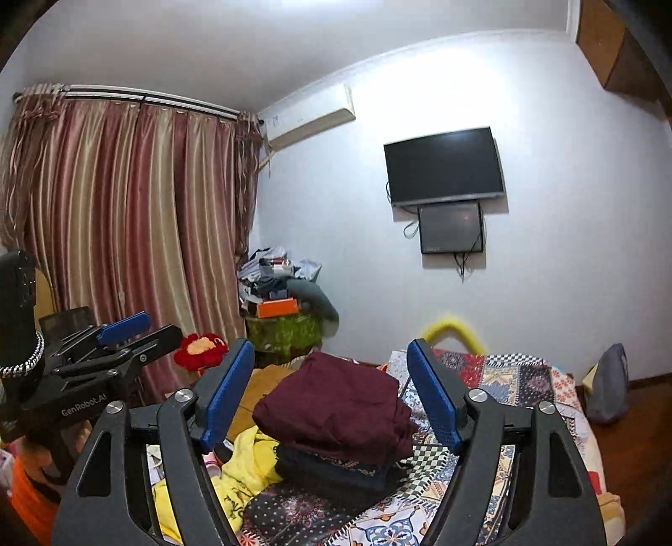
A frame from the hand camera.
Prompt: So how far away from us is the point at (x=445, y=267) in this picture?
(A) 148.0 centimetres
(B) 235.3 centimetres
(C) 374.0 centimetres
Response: A

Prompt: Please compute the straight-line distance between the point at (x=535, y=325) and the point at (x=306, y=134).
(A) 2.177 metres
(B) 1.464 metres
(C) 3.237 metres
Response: A

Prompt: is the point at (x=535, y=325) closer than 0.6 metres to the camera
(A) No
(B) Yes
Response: A

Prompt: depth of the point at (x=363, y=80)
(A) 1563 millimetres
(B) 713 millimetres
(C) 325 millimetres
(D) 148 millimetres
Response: A

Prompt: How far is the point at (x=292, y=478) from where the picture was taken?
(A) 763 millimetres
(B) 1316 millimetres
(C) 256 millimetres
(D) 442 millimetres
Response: D

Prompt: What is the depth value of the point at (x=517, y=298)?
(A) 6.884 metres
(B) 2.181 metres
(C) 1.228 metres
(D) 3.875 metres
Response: C

